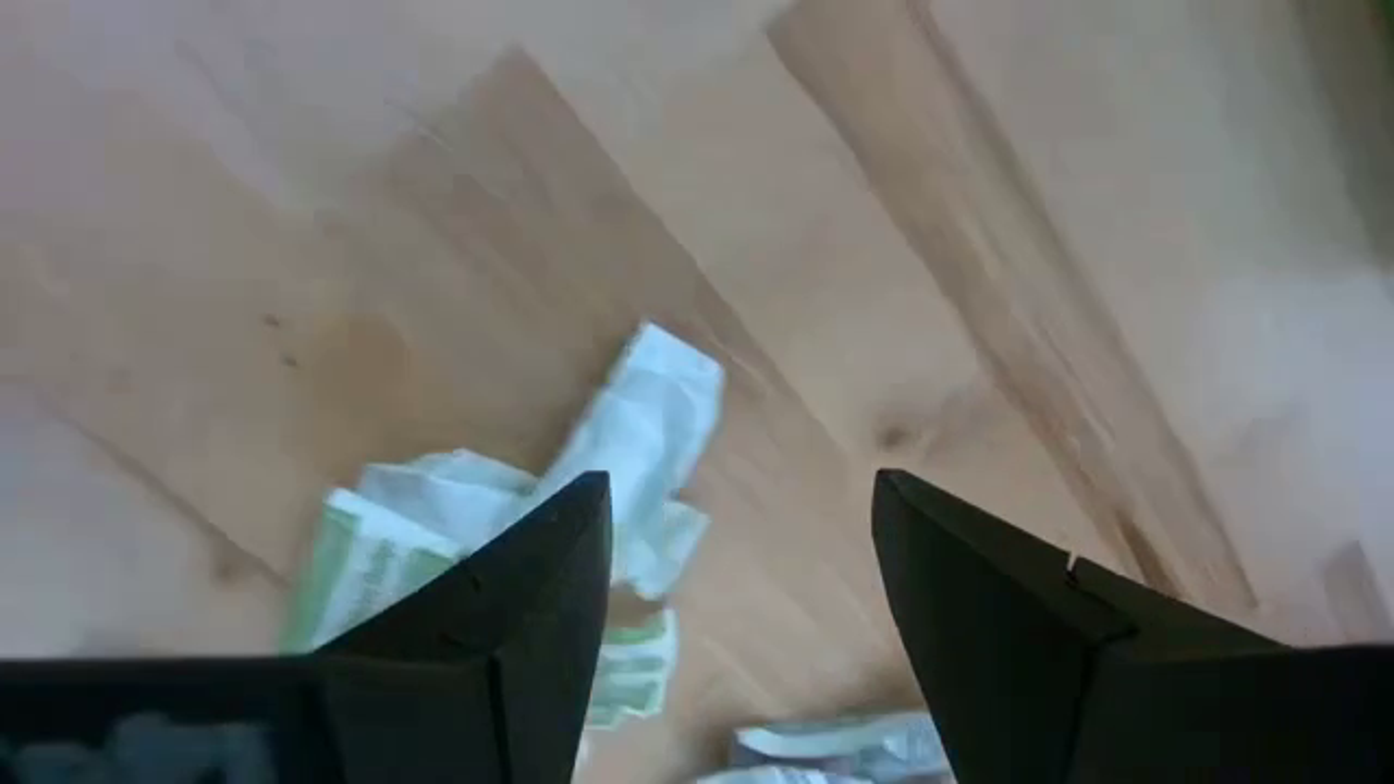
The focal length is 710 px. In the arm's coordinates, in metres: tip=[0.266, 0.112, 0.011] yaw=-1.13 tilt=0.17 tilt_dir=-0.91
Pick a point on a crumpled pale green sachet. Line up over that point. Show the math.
Crumpled pale green sachet: pixel (643, 445)
Where the gripper would land: (733, 450)
Gap right in the image ≈ -0.016 m
Gap up in the image ≈ 0.004 m
Image right, in the arm's axes = (cos(yaw), sin(yaw)) = (cos(-1.13), sin(-1.13)) = (0.427, -0.904)
Image up, in the arm's axes = (-sin(yaw), cos(yaw)) = (0.904, 0.427)
Move = gap right × image right + gap up × image up = -0.016 × (0.427, -0.904) + 0.004 × (0.904, 0.427) = (-0.003, 0.016) m
Goal = tip + move = (0.266, 0.112) + (-0.003, 0.016) = (0.263, 0.128) m
Distance to move = √((-0.003)² + 0.016²) = 0.016 m
Lined up already (within 0.02 m)? 0.016 < 0.02, so yes
